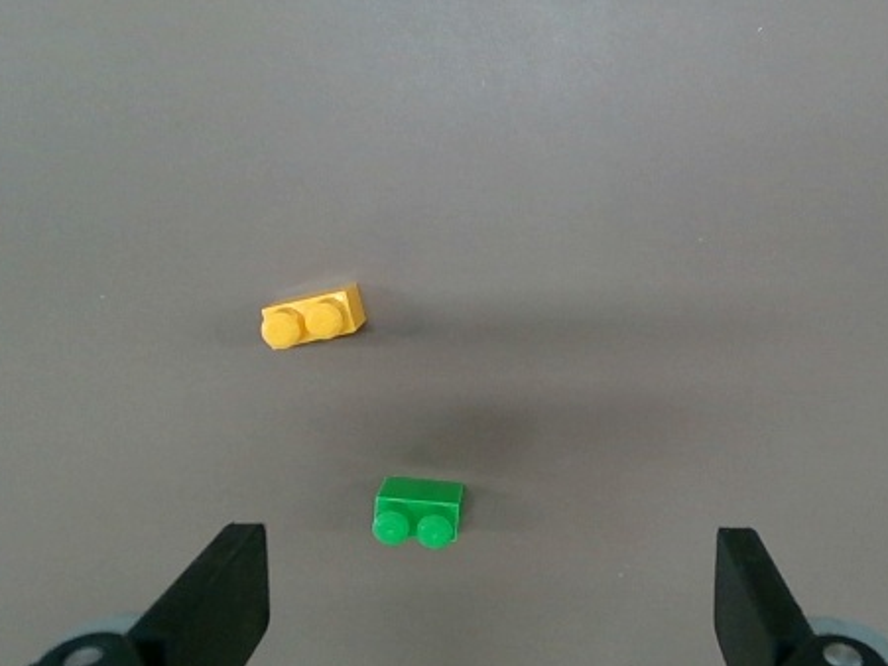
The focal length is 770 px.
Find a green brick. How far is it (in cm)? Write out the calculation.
Location: (422, 509)
Edge pixels: (374, 508), (460, 517)
Size in pixels = √((460 − 374)² + (517 − 508)²) = 86 px
Real size ≈ 6.4 cm
Distance from the camera = focal length × real size / size in pixels = 770 × 6.4 / 86 = 57.3 cm
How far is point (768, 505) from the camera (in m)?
0.62
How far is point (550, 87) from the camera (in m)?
0.56
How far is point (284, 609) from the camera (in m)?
0.62
